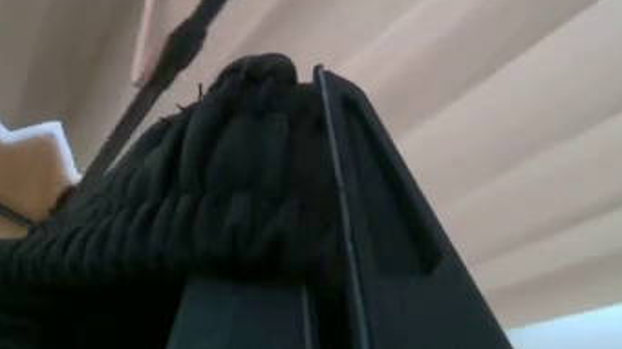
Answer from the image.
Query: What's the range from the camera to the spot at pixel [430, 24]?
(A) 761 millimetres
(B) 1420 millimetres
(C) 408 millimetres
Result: A
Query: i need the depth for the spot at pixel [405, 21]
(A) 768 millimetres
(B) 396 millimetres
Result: A
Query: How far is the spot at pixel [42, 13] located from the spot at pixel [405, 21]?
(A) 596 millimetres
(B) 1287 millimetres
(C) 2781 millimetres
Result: A
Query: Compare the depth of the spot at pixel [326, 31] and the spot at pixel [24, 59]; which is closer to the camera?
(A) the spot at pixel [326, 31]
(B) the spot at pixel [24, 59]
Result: A
